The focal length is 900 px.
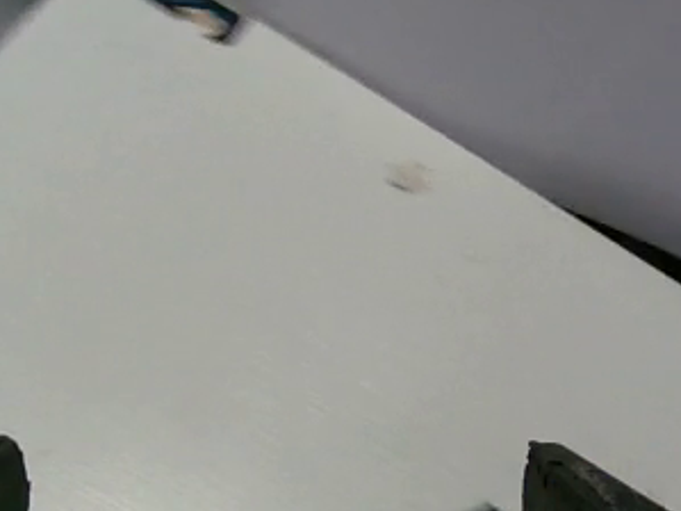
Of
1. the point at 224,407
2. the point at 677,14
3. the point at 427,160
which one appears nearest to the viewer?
the point at 224,407

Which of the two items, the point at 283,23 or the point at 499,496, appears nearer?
the point at 499,496

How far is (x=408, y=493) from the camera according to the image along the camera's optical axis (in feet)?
1.691

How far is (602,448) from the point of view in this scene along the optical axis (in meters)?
0.573

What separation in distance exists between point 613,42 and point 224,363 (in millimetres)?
314

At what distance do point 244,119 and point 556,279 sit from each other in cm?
23.9

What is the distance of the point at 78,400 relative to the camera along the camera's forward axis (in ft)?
1.571

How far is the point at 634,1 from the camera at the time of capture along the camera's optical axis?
1.826 ft

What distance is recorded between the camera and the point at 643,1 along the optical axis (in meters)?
0.555

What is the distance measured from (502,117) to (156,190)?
253mm

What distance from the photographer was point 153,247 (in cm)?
53.9

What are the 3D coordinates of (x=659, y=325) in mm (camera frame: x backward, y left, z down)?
(-641, -226, 50)

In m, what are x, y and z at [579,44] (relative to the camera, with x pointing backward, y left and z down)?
(-0.591, -0.151, -0.132)

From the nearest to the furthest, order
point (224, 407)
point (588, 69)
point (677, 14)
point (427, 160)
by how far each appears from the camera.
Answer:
1. point (224, 407)
2. point (677, 14)
3. point (588, 69)
4. point (427, 160)

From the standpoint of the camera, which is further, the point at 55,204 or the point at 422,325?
the point at 422,325

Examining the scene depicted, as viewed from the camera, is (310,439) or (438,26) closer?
(310,439)

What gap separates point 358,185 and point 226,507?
23.9 cm

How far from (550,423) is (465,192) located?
0.561 feet

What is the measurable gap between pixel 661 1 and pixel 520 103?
0.385 ft

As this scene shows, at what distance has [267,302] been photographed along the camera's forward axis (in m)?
0.547

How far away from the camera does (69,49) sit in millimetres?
588

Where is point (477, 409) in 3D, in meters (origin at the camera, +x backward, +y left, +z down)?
(-0.559, -0.086, 0.097)

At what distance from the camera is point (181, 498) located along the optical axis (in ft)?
1.544
